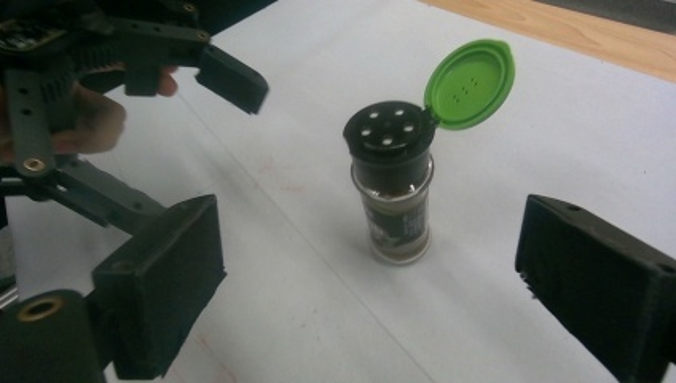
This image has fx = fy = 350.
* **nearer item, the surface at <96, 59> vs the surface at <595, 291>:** the surface at <595, 291>
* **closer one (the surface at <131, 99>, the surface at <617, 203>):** the surface at <617, 203>
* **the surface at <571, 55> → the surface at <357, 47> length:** 20.7 cm
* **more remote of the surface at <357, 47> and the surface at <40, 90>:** the surface at <357, 47>
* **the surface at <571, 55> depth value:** 31.1 cm
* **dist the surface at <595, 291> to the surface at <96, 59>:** 20.9 cm
